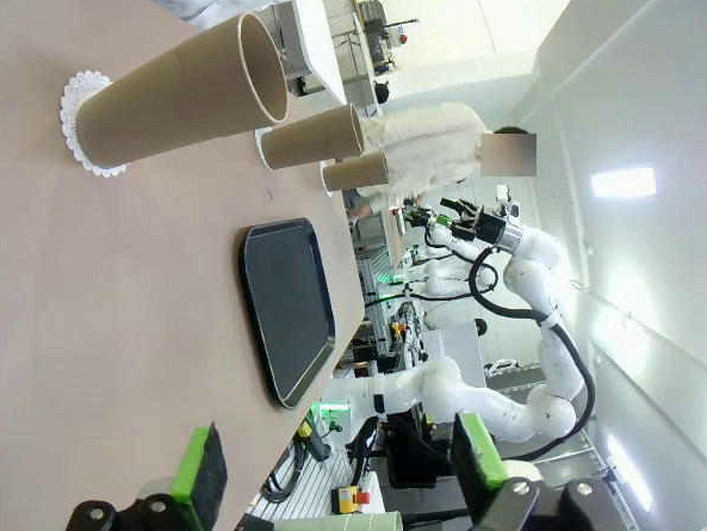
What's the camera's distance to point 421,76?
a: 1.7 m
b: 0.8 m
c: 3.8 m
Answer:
c
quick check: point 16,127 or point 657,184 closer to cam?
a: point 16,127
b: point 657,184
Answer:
a
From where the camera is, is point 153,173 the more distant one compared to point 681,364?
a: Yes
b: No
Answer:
b
